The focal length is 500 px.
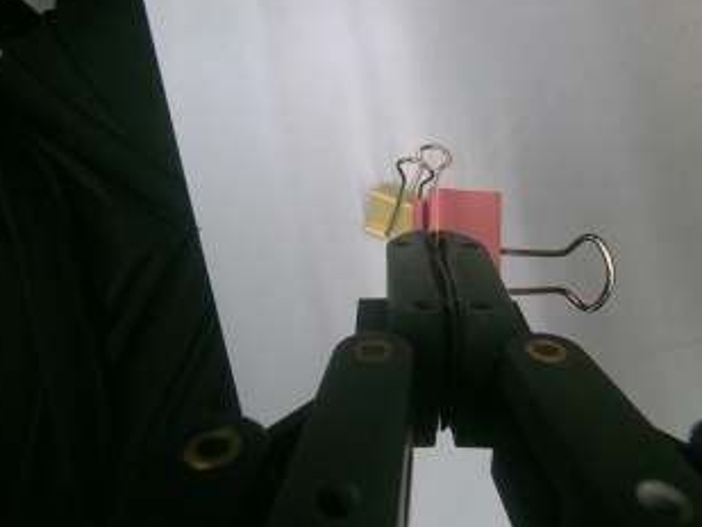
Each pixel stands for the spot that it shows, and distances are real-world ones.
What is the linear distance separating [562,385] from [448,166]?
20.6 centimetres

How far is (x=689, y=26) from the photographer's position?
0.225 metres

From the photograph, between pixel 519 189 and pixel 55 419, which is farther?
pixel 55 419

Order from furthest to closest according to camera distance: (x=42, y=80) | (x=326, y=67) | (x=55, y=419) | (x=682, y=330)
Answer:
1. (x=42, y=80)
2. (x=55, y=419)
3. (x=326, y=67)
4. (x=682, y=330)

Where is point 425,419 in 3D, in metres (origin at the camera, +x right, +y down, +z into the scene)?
(0.013, 0.027, 0.084)

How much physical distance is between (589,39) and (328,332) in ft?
0.671

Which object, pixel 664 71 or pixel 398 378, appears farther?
pixel 664 71

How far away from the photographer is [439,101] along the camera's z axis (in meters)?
0.258

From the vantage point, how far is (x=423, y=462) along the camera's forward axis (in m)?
0.264

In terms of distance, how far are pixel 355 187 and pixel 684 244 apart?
0.169 meters

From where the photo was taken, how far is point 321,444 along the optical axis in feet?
0.187

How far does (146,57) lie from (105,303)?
0.185 m

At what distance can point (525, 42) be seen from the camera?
0.809 ft

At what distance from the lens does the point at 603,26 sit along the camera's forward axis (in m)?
0.236

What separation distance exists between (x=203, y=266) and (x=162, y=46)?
150 millimetres

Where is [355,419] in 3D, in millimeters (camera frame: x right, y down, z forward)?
(1, 19, 61)

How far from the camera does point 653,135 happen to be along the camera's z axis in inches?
9.08

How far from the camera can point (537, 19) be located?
0.245 metres

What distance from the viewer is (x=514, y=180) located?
0.249 m

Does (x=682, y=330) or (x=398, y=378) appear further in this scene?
(x=682, y=330)

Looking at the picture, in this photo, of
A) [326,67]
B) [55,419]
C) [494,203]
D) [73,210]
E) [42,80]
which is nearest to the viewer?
[494,203]

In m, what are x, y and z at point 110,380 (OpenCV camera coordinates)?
(-0.168, 0.082, 0.360)

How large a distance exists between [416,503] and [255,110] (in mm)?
236
